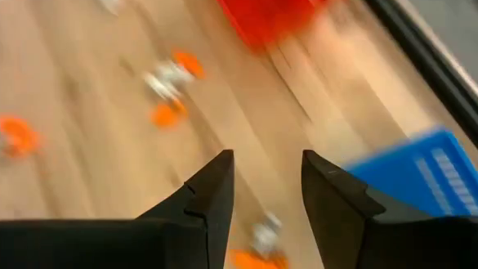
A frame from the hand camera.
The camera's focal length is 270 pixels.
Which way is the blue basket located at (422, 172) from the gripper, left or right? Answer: Right.
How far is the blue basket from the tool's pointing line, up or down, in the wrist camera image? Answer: 7.2 centimeters down.
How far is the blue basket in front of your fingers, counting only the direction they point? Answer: About 11.2 centimeters.
